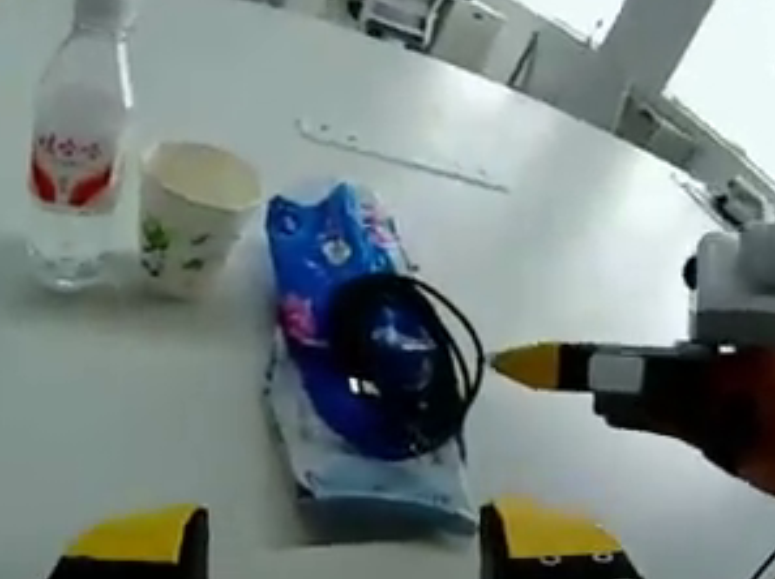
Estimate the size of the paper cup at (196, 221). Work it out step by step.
Physical size ≈ 9.4 cm
Endpoints: (188, 298), (205, 145)
Apparent size = √((205 − 188)² + (298 − 145)²) = 154 px
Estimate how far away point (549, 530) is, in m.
0.094
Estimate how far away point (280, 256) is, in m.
0.365
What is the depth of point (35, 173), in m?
0.249
